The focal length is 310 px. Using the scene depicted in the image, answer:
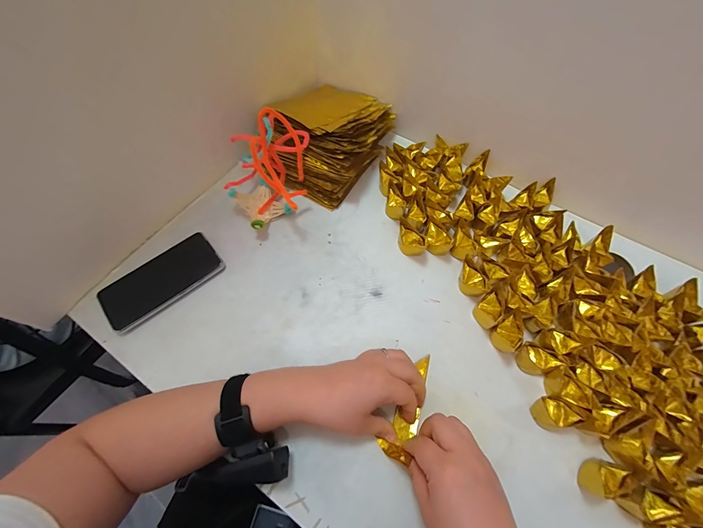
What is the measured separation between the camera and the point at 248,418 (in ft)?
1.029

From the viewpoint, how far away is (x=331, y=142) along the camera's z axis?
0.483 metres

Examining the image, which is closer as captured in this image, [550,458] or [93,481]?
[93,481]

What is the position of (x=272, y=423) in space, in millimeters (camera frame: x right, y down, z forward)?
(-80, 162, 318)

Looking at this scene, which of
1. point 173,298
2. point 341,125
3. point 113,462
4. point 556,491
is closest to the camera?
point 113,462

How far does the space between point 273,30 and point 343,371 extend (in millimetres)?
485

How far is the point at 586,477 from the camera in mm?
346

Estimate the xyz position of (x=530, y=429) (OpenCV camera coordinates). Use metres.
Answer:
(0.212, 0.195, 0.369)

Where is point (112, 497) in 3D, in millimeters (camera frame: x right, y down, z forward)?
(-213, 209, 280)

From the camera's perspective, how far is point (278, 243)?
1.599ft

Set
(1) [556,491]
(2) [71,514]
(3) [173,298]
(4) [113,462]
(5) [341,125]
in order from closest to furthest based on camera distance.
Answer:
(2) [71,514]
(4) [113,462]
(1) [556,491]
(3) [173,298]
(5) [341,125]

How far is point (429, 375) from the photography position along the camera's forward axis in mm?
399

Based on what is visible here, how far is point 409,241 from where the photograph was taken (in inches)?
18.29

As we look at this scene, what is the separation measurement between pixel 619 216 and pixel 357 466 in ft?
2.089

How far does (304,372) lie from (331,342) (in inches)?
2.79

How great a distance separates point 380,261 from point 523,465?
0.994 ft

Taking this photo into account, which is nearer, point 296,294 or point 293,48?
point 296,294

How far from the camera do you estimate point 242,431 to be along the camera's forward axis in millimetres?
317

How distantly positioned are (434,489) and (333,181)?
417mm

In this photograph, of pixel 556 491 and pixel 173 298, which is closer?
pixel 556 491

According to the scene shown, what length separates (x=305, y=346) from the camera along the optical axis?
41.1 centimetres

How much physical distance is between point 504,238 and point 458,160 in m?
0.167

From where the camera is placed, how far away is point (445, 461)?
0.283 metres
